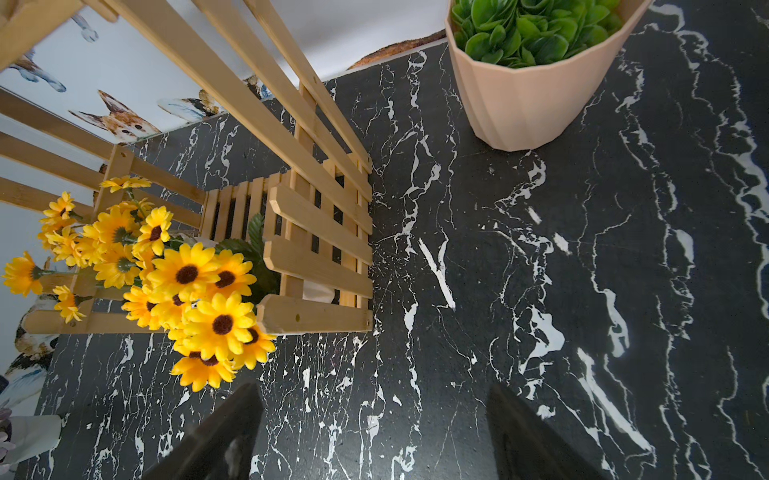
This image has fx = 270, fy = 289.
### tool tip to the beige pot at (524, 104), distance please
22.9 centimetres

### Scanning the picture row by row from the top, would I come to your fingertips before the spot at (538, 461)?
yes

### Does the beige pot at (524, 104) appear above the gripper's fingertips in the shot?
yes

